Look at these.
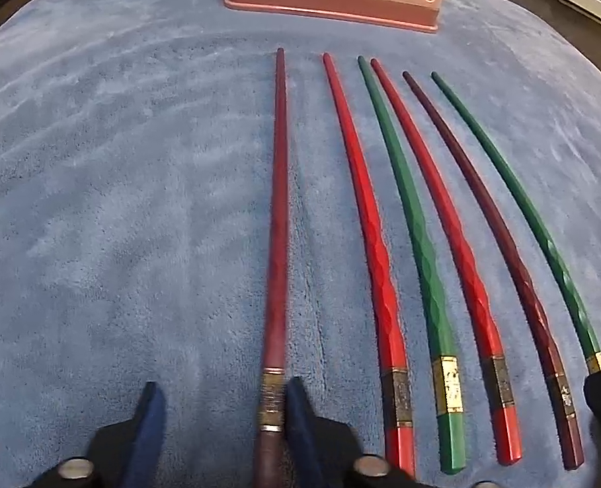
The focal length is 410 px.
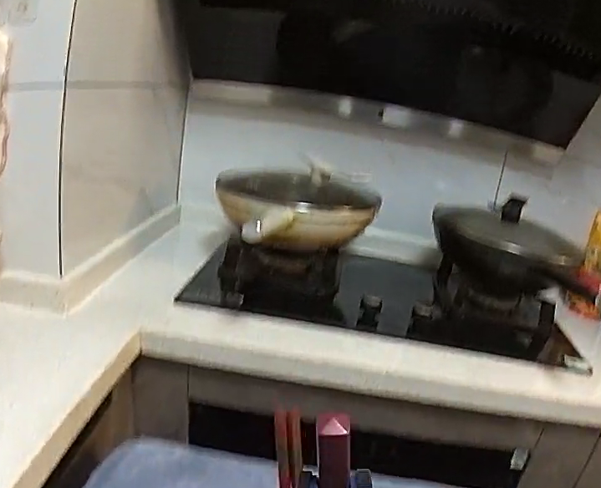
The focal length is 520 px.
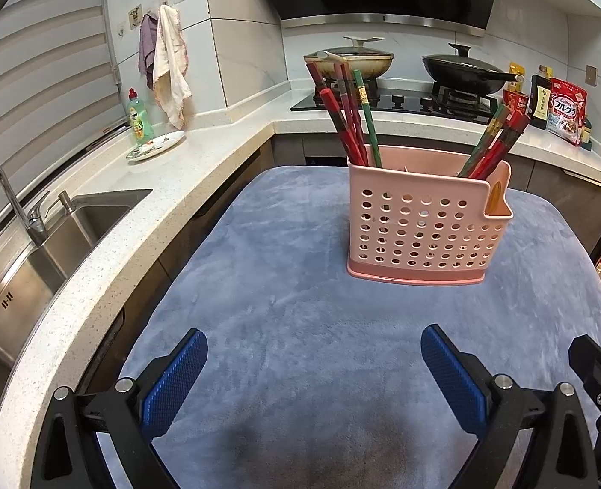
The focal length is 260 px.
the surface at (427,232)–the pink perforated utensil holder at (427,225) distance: 1 centimeter
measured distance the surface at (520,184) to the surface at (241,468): 92 centimeters
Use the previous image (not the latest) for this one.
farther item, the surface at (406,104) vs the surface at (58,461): the surface at (406,104)
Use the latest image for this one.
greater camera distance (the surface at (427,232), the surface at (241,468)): the surface at (427,232)
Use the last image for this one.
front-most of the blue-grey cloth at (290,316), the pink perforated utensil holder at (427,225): the pink perforated utensil holder
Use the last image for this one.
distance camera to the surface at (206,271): 35 centimeters
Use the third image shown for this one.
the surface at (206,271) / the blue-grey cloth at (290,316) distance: 14 centimeters
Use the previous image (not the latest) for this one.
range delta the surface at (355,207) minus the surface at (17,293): 18 centimeters
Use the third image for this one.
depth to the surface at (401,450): 16 centimeters
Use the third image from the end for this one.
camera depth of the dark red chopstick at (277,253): 15 centimeters
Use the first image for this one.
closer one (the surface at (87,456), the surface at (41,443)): the surface at (87,456)
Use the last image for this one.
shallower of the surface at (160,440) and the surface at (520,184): the surface at (160,440)
